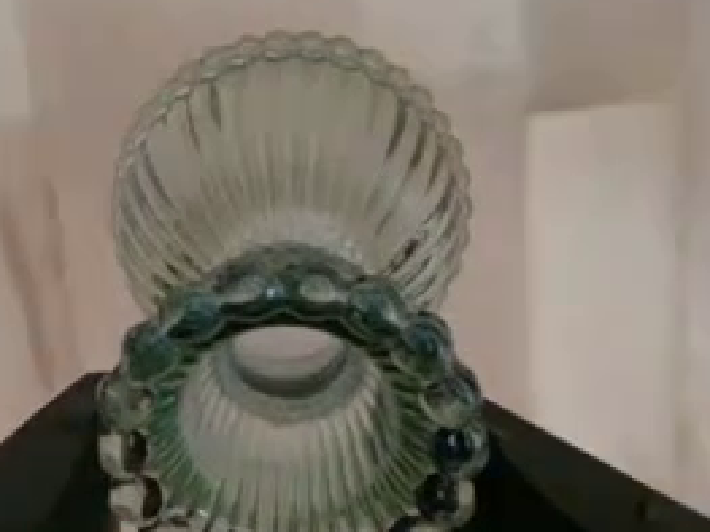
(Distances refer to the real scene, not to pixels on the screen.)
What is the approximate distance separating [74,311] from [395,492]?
19.2 centimetres

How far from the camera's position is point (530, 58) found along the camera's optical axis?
0.867 ft

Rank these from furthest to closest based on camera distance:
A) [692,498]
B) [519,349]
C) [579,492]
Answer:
[692,498] > [519,349] > [579,492]

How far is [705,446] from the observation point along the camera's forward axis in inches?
12.11

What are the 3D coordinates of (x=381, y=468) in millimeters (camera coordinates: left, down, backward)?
(-2, 21, -94)

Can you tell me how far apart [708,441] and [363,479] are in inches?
9.54

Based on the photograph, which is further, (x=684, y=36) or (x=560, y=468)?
(x=684, y=36)

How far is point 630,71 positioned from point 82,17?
0.520 feet

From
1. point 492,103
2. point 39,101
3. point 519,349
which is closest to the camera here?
point 39,101

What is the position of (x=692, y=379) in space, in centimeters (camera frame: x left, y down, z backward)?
(-10.4, 3.6, -30.0)

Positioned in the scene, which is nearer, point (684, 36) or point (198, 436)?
point (198, 436)

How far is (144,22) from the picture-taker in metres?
0.243

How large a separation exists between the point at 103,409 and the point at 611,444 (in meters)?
0.245

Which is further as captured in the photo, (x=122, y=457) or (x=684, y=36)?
(x=684, y=36)

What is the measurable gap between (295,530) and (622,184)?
21.1 centimetres

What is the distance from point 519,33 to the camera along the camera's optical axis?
26.2cm

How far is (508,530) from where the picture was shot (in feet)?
0.278

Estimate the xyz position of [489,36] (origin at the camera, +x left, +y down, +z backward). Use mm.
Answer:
(-37, -65, -261)

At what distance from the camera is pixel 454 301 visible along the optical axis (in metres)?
0.280

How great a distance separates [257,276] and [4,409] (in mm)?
212

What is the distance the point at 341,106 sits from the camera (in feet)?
0.463

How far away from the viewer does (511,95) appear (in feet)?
0.874

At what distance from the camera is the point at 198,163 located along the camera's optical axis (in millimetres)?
142
